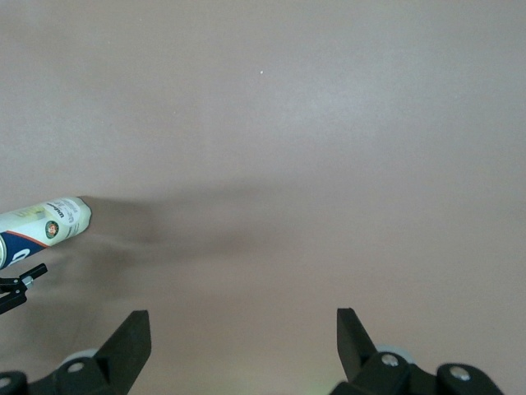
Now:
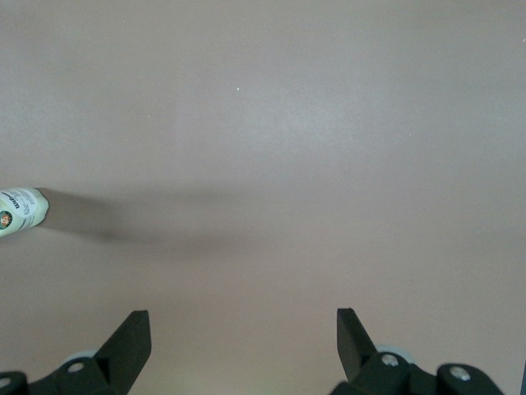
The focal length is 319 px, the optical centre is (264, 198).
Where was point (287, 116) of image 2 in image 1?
[316, 94]
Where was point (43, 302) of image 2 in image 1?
[97, 305]
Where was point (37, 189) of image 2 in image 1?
[79, 197]
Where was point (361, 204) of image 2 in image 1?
[406, 179]
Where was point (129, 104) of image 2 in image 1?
[154, 103]
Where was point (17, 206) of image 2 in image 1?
[62, 216]
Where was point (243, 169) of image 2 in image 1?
[276, 155]
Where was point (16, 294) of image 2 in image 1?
[72, 299]
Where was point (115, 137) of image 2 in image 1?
[145, 138]
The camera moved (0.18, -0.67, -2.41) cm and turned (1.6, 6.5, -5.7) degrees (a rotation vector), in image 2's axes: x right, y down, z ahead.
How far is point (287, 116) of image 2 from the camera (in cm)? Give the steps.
Same point in image 1: (316, 94)
Lens distortion: small
Without the rotation = (316, 94) rotated by (-1.6, -6.5, 5.7) degrees = (289, 109)
Disparity in y = 109 - 116 = -7 px, too small to triangulate
Estimated depth ≈ 59.2 cm
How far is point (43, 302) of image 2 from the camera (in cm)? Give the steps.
Same point in image 1: (97, 305)
Lens distortion: small
Without the rotation = (97, 305) rotated by (-1.6, -6.5, 5.7) degrees = (34, 303)
Disparity in x = 34 - 43 = -9 px, too small to triangulate
Estimated depth ≈ 61.0 cm
